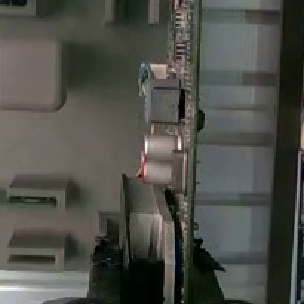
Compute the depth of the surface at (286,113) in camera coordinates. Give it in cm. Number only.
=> 36.6
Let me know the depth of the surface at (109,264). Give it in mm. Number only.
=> 138
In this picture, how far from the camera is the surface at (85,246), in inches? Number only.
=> 15.1
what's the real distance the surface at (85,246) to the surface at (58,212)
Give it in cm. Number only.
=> 2.8
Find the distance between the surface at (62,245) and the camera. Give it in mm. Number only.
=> 363
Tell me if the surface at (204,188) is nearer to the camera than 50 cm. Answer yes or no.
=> yes
